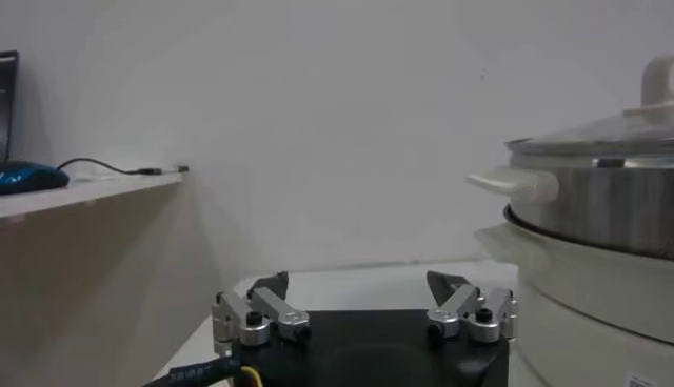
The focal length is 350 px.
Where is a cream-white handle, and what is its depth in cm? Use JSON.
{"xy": [524, 184], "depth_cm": 26.9}
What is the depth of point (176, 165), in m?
0.658
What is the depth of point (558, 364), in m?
0.292
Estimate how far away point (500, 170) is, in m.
0.310
